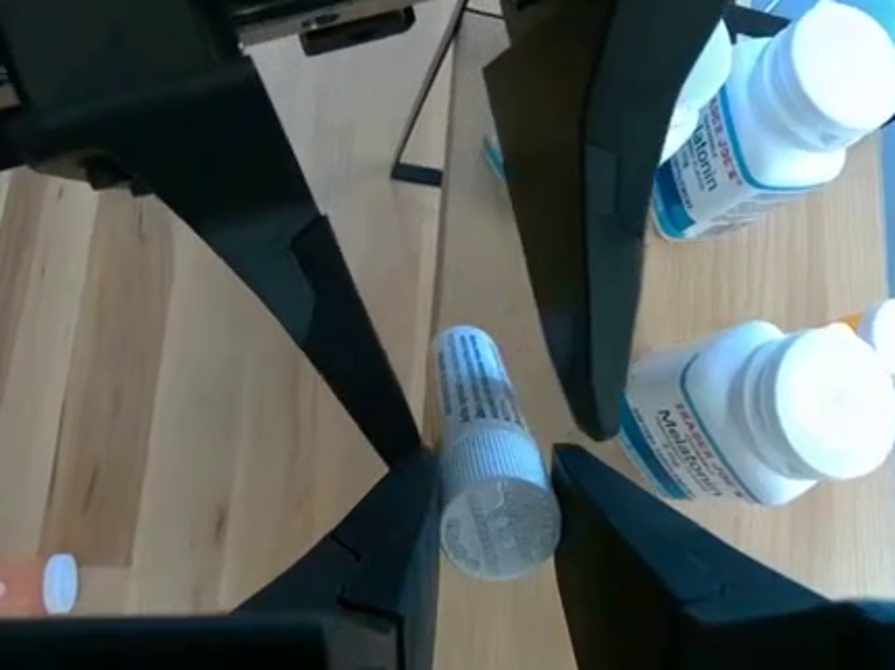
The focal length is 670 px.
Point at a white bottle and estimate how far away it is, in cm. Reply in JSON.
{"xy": [760, 408], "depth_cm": 17.8}
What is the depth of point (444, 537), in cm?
9.4
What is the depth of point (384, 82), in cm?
41.0
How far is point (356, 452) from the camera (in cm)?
37.1
